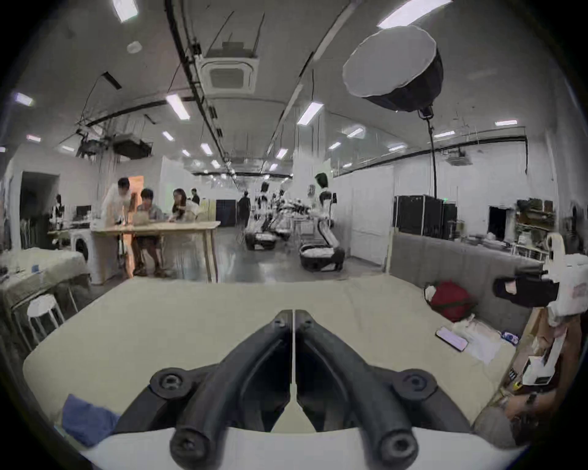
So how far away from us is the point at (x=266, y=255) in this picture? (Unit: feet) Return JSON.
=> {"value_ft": 11.7}
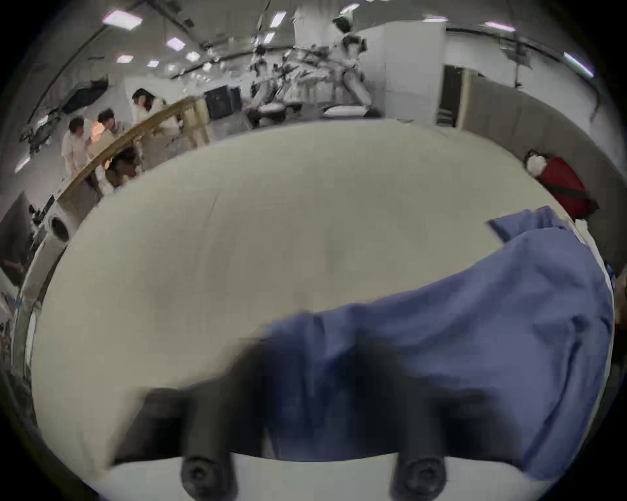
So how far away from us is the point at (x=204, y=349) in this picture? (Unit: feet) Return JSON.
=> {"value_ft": 0.4}
